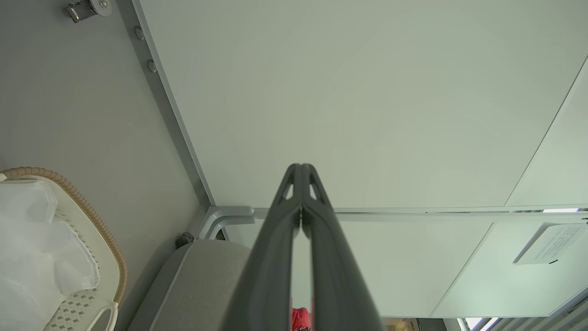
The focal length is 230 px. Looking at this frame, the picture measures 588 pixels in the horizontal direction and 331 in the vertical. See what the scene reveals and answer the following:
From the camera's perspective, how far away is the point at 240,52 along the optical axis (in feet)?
1.922

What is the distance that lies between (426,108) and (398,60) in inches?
6.63

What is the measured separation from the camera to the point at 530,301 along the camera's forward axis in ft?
4.031

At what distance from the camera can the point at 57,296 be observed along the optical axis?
362mm

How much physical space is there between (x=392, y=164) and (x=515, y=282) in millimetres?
1103

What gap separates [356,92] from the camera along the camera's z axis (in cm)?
62.9

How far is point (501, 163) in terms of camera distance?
0.725 m

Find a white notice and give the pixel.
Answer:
(547, 244)

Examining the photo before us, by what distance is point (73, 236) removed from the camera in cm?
36.3

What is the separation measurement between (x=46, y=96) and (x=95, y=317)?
1.365ft

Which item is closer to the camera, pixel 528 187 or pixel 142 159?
pixel 142 159

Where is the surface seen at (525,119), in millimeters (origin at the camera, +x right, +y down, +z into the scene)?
(672, -112, 620)

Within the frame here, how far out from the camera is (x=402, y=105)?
640mm

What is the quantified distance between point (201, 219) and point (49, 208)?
68.3 cm

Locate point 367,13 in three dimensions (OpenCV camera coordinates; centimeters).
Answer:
(17.1, -33.8, 51.5)

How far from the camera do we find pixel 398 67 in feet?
1.899

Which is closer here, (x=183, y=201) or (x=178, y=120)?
(x=178, y=120)
